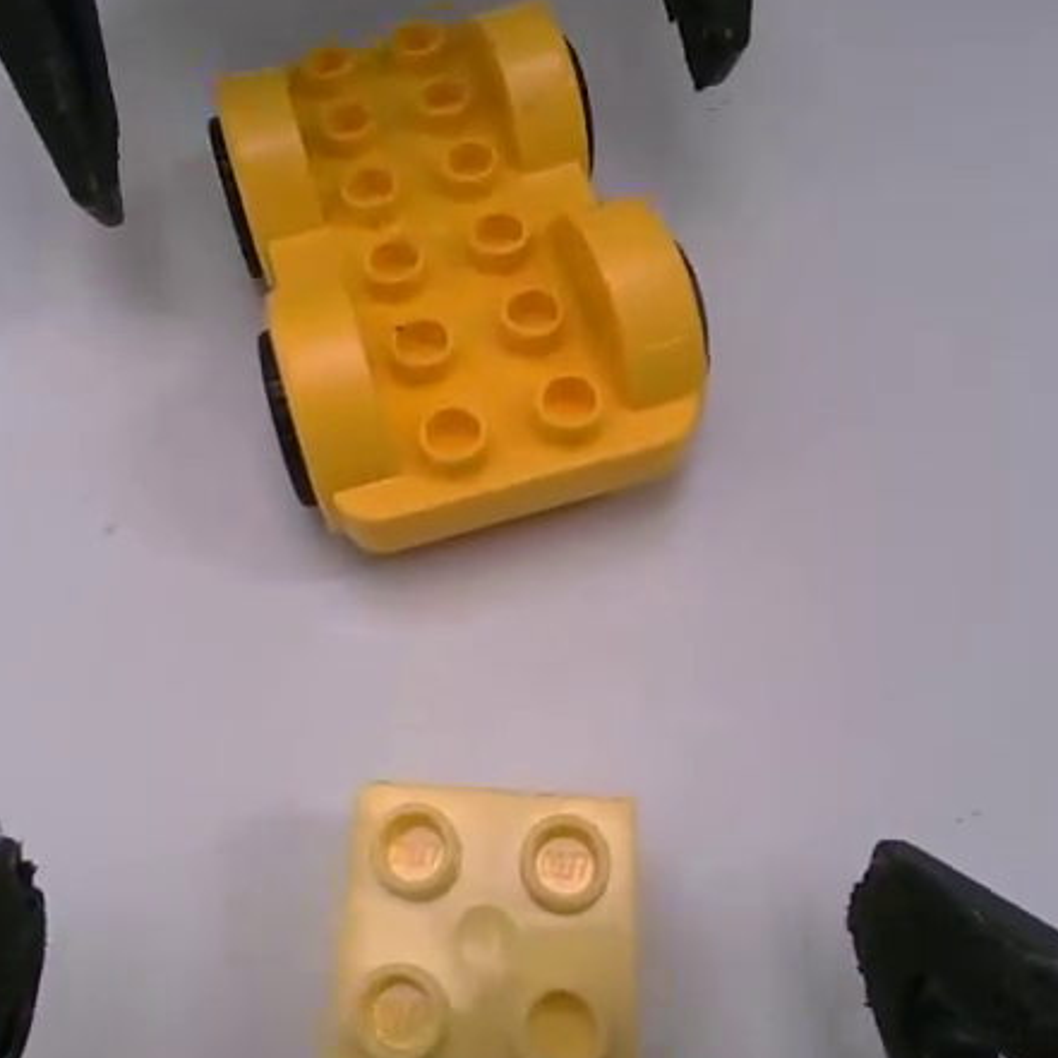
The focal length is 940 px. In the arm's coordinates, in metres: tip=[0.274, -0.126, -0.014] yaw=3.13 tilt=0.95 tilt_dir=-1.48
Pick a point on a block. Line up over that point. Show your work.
Block: pixel (485, 956)
Spot straight below the gripper: (445, 900)
Offset right in the picture ≈ 0.004 m
Offset up in the picture ≈ -0.005 m
Picture right, in the arm's axes = (cos(yaw), sin(yaw)) = (cos(3.13), sin(3.13)) = (-1.000, 0.012)
Picture up, in the arm's axes = (-sin(yaw), cos(yaw)) = (-0.012, -1.000)
Move = offset right × picture right + offset up × picture up = 0.004 × (-1.000, 0.012) + (-0.005) × (-0.012, -1.000) = (-0.004, 0.005) m
Target = tip + move = (0.274, -0.126) + (-0.004, 0.005) = (0.270, -0.121) m
Distance to move = √((-0.004)² + 0.005²) = 0.006 m
Already lined up (within 0.02 m)? 0.006 < 0.02, so yes
